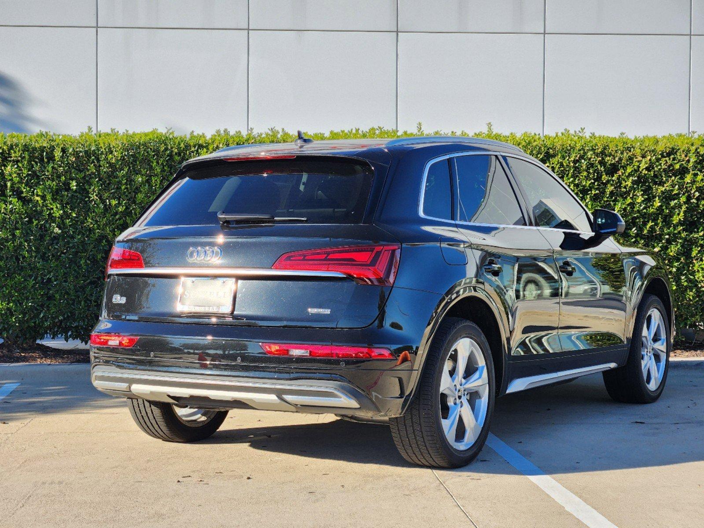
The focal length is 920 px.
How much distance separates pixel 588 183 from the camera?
370 inches

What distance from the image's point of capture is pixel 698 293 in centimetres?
963

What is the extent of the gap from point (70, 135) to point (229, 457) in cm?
508

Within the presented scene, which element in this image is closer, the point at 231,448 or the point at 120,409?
the point at 231,448

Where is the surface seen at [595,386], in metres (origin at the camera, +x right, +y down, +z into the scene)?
(2.16, 1.08, 8.10)

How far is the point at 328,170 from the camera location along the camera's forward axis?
190 inches

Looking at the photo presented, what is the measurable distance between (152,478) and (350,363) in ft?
4.36

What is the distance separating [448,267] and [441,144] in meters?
0.96

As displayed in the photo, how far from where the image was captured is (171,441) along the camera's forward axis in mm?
5746

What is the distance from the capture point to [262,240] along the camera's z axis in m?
4.55

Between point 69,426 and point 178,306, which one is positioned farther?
point 69,426

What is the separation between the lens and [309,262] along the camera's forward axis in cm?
442

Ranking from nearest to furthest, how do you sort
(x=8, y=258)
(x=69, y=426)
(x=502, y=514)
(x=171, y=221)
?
(x=502, y=514) < (x=171, y=221) < (x=69, y=426) < (x=8, y=258)

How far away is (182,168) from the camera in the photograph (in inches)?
209

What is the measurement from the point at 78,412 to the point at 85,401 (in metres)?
0.42

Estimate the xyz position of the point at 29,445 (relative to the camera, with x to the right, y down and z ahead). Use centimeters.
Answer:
(-199, 112, 566)

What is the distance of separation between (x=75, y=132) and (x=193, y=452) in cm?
795

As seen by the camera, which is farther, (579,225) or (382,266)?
(579,225)

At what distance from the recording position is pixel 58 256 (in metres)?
9.03

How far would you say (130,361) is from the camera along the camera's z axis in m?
4.75

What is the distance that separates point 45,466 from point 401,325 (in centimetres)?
224

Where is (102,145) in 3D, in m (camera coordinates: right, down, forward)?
(-2.45, -1.16, 8.99)

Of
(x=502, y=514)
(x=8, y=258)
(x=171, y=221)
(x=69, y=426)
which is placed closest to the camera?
(x=502, y=514)
